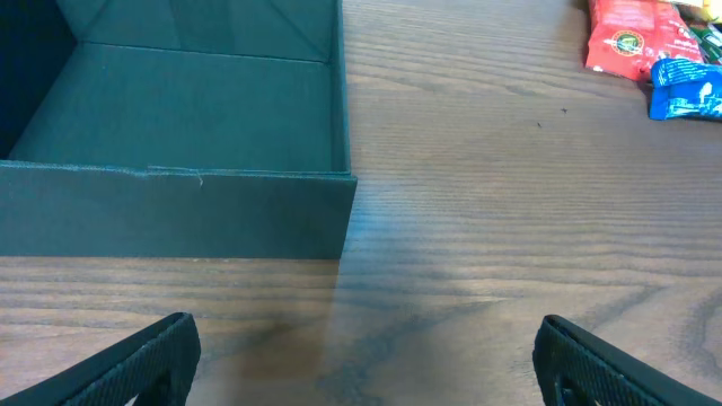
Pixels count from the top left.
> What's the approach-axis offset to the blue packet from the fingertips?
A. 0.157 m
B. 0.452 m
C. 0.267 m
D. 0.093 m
C. 0.267 m
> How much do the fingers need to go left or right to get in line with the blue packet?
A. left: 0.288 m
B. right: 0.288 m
B. right: 0.288 m
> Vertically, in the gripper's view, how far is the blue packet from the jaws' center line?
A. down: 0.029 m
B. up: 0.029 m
B. up: 0.029 m
